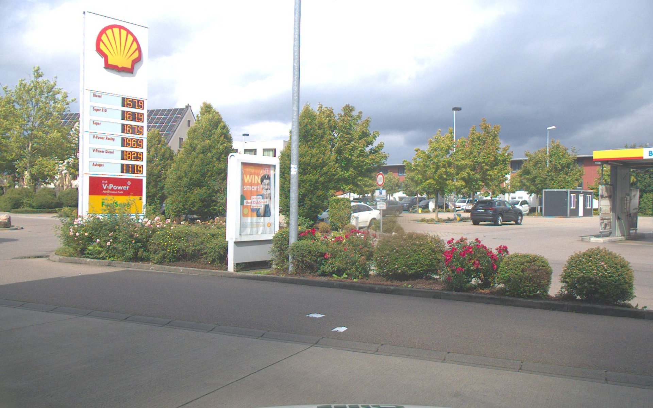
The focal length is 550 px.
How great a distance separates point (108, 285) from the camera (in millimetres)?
10636

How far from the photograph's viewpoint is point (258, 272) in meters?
12.3

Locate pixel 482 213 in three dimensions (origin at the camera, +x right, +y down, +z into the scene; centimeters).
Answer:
(973, 79, 3558)

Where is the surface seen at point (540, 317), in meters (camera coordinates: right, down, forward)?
(2.91, 1.55, 7.66)

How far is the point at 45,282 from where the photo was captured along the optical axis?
36.5ft

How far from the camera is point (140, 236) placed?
14.2 m

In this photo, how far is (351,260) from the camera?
1081 centimetres

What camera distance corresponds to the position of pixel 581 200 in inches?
2019

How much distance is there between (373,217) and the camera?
30441 millimetres

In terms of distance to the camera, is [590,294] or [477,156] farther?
[477,156]

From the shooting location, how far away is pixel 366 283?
10.1 m

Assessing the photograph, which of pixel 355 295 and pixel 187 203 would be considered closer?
pixel 355 295

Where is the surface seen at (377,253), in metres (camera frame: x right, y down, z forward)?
(0.89, 1.00, 10.84)

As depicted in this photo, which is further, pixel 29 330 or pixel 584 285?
pixel 584 285

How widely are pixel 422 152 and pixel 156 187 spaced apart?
60.9 feet

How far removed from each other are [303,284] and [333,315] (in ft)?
9.71

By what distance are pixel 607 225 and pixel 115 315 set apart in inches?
868

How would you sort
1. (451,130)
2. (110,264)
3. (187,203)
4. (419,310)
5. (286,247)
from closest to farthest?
(419,310) → (286,247) → (110,264) → (187,203) → (451,130)

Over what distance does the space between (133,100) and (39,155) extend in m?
50.9

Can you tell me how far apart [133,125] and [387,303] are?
11979 mm

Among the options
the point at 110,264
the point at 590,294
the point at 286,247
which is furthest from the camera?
the point at 110,264

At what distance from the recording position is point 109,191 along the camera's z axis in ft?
56.1

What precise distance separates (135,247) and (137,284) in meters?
3.55
